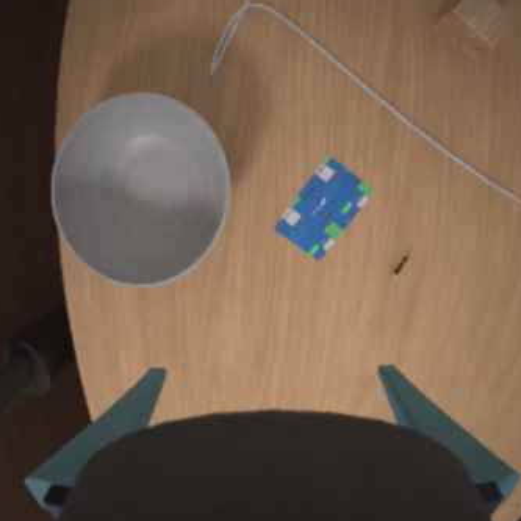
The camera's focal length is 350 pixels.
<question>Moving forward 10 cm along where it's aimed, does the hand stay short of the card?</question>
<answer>Yes.</answer>
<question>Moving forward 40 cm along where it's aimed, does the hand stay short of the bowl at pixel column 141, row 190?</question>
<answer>No.</answer>
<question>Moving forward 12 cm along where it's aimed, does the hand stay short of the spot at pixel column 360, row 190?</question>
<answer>Yes.</answer>
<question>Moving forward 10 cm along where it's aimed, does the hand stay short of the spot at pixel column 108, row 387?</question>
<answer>Yes.</answer>
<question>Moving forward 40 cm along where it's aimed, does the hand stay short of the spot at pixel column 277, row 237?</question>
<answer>No.</answer>
